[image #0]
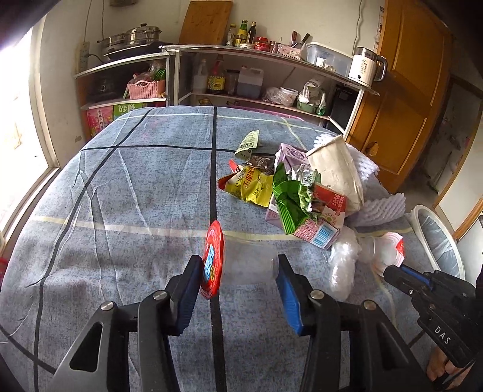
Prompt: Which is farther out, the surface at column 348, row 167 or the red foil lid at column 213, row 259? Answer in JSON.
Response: {"result": "surface at column 348, row 167"}

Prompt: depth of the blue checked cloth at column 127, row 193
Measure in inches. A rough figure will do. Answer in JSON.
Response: {"result_in": 7}

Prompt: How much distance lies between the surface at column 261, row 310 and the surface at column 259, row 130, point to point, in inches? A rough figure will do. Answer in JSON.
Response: {"result_in": 13}

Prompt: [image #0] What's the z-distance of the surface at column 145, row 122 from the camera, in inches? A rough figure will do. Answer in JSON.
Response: {"result_in": 13}

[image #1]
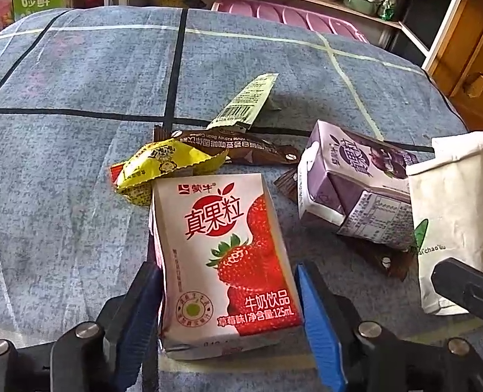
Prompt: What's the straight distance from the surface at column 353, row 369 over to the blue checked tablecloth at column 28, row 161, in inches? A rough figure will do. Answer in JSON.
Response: {"result_in": 8}

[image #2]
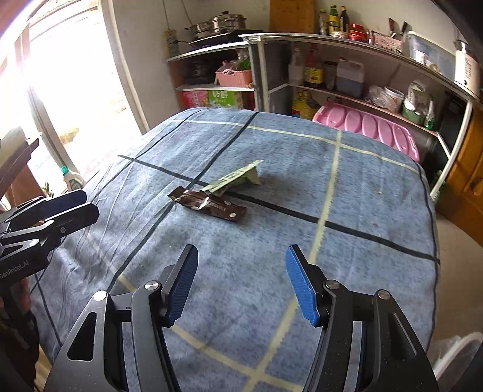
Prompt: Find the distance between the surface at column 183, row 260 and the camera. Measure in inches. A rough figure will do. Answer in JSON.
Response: {"result_in": 4}

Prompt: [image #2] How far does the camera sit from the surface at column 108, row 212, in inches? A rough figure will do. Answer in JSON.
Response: {"result_in": 9}

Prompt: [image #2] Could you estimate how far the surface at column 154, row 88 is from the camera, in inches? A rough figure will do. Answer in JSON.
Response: {"result_in": 41}

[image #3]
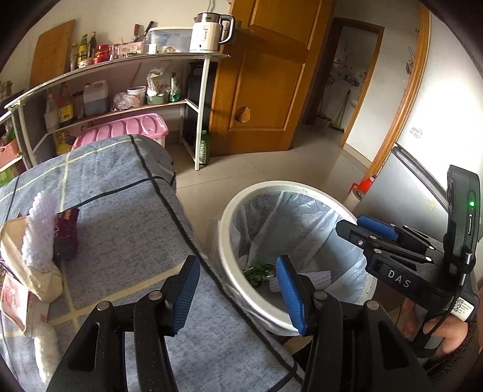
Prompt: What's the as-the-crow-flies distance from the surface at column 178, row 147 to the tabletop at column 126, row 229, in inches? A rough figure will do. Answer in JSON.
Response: {"result_in": 51}

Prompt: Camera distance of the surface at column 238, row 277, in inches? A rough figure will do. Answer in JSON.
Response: {"result_in": 7}

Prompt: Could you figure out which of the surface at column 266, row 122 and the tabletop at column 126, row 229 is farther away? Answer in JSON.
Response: {"result": "surface at column 266, row 122"}

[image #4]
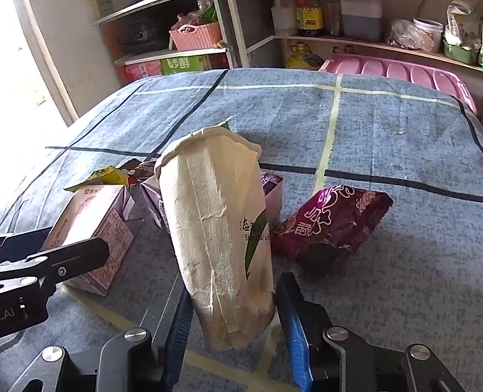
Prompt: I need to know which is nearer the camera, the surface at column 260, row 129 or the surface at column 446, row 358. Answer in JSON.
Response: {"result": "surface at column 446, row 358"}

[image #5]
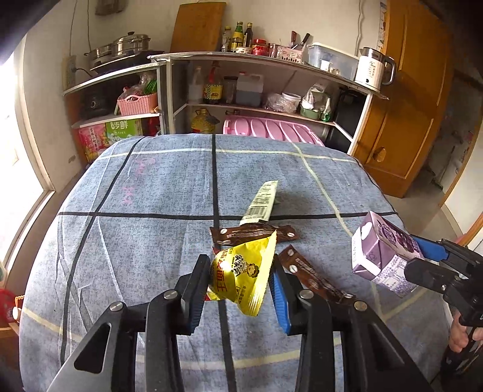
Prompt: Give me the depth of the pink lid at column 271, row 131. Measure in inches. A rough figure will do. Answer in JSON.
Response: {"result_in": 36}

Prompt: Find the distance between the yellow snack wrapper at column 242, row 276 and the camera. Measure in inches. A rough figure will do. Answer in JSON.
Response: {"result_in": 4}

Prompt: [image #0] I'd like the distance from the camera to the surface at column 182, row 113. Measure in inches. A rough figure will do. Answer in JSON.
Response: {"result_in": 14}

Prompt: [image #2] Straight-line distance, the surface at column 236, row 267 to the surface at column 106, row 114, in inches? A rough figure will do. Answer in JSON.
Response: {"result_in": 121}

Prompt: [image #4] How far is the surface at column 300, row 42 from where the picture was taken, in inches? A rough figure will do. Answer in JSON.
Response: {"result_in": 44}

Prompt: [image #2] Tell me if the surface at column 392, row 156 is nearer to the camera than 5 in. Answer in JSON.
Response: {"result": false}

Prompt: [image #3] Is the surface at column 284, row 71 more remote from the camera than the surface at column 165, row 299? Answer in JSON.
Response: {"result": true}

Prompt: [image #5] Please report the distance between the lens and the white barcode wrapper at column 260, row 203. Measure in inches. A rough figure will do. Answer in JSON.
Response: {"result_in": 9}

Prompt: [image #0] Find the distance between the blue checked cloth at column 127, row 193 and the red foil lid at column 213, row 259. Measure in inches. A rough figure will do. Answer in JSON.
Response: {"result_in": 6}

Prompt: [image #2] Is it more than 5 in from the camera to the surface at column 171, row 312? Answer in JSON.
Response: {"result": false}

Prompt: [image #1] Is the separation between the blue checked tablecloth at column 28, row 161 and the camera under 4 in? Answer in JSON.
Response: {"result": false}

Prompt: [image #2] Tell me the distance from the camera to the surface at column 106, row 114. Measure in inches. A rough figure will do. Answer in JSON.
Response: {"result_in": 79}

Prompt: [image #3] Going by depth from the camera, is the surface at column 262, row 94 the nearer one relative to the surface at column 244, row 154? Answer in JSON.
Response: {"result": true}

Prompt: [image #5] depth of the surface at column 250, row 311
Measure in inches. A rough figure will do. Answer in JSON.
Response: {"result_in": 4}

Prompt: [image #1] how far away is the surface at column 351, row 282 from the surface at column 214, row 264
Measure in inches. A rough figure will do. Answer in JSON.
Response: {"result_in": 3}

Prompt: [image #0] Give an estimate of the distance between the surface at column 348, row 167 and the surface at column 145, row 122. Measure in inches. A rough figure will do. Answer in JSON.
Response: {"result_in": 15}

